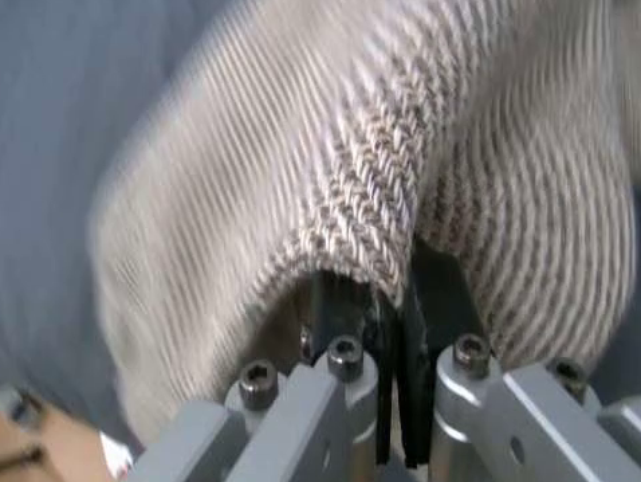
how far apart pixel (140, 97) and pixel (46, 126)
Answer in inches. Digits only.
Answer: 5.8
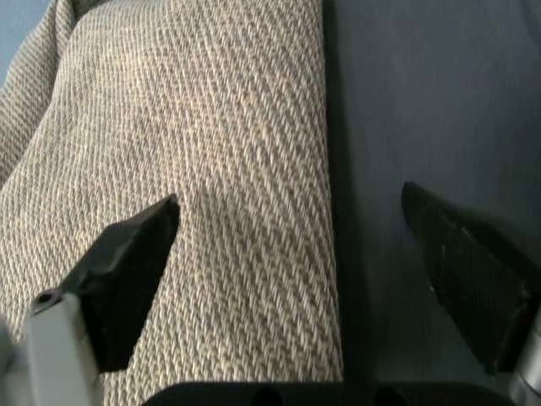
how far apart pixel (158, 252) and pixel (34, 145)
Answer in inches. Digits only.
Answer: 6.7
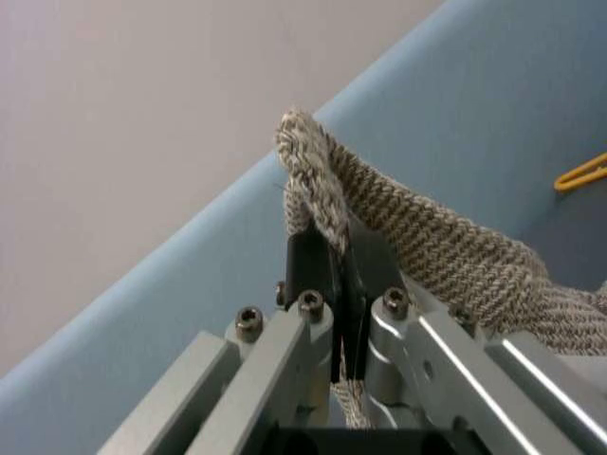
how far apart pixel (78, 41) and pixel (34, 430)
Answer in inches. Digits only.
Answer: 22.3
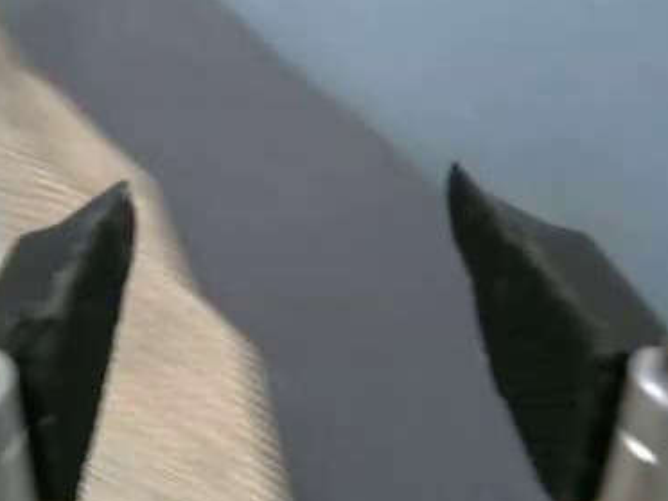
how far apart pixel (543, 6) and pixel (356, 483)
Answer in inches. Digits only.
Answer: 12.5
